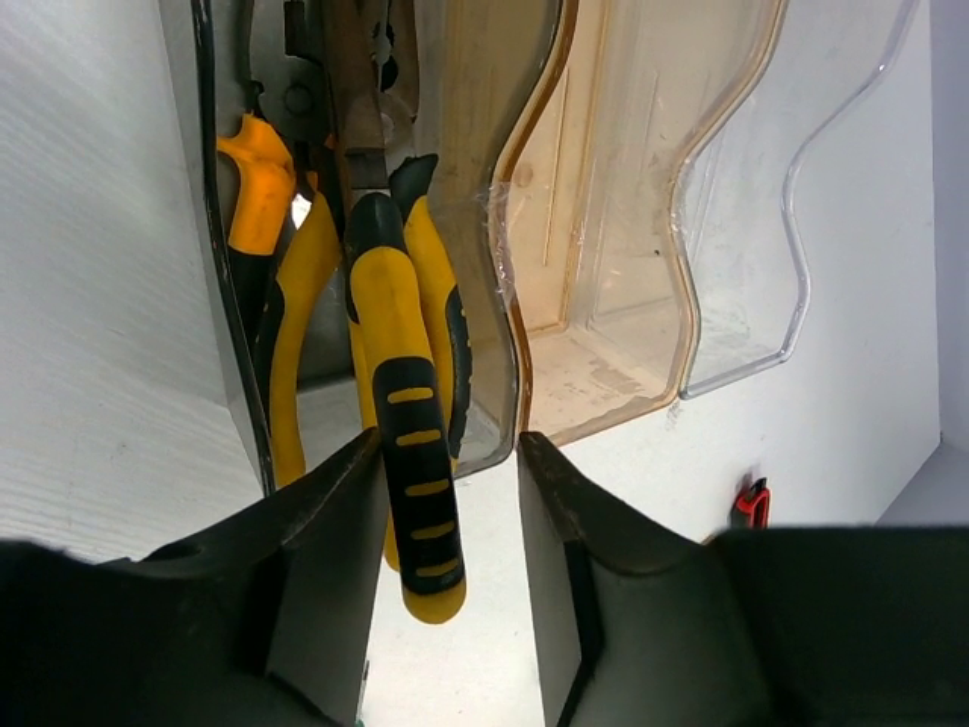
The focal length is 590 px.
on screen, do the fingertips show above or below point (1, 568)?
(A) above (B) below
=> (A) above
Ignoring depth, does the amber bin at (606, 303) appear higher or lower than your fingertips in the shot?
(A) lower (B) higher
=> (B) higher
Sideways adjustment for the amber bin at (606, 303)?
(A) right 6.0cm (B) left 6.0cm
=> (A) right 6.0cm
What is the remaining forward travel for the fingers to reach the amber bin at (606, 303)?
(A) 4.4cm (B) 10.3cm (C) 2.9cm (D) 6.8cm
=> (B) 10.3cm
